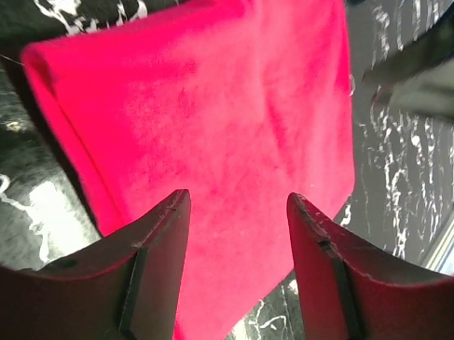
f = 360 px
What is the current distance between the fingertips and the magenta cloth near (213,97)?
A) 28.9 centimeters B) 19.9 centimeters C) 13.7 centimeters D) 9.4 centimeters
D
